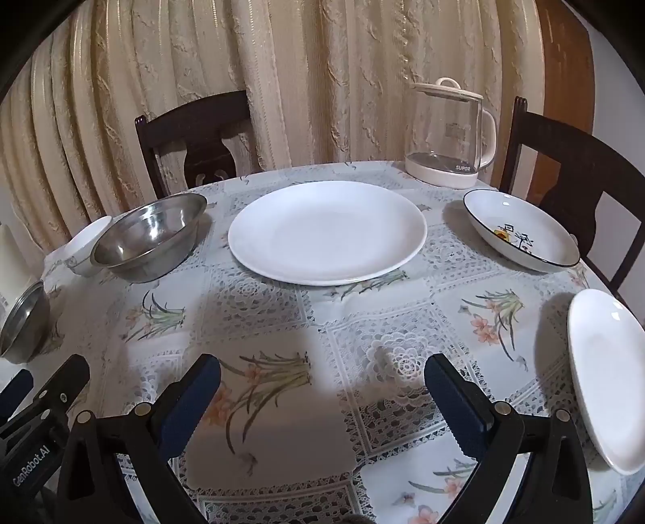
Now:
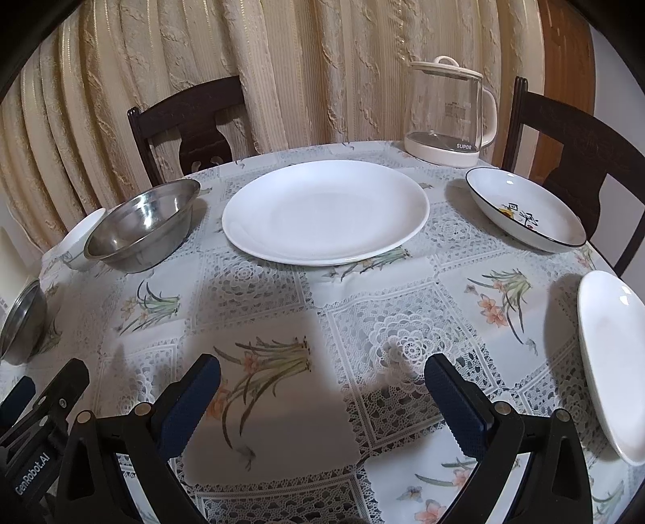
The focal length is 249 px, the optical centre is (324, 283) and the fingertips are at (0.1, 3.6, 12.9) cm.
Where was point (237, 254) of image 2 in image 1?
[241, 271]
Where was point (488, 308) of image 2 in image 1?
[481, 327]
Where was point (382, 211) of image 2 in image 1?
[381, 233]
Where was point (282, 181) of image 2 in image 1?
[286, 200]
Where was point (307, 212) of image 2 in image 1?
[309, 232]
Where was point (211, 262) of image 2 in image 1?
[216, 277]
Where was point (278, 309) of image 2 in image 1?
[281, 325]
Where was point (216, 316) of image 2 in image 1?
[221, 330]
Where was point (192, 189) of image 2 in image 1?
[198, 204]
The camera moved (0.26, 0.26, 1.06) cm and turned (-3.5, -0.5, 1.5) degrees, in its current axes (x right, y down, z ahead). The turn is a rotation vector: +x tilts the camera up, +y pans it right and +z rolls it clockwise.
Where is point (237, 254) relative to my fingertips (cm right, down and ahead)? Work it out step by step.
Same point in image 1: (241, 271)
Lens distortion: small
Corrected for the turn = (241, 271) rotated by (3.5, 0.5, -1.5) degrees = (243, 258)
Disparity in x = 243 - 237 = 6 px, too small to triangulate
Depth by eye ≈ 22.8 cm
Right of the camera ≈ -8.4 cm
Down from the camera ≈ -2.8 cm
Offset = (right, down, depth) - fingertips = (-8.4, -2.8, 22.8) - (0.1, 3.6, 12.9) = (-8.5, -6.4, 9.9) cm
Between the fingers? no
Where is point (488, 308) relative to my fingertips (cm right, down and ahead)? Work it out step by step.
Same point in image 1: (481, 327)
Lens distortion: too large to triangulate
Depth by eye ≈ 16.1 cm
Right of the camera ≈ 12.7 cm
Down from the camera ≈ 1.9 cm
Offset = (right, down, depth) - fingertips = (12.7, 1.9, 16.1) - (0.1, 3.6, 12.9) = (12.6, -1.7, 3.2) cm
Between the fingers? no
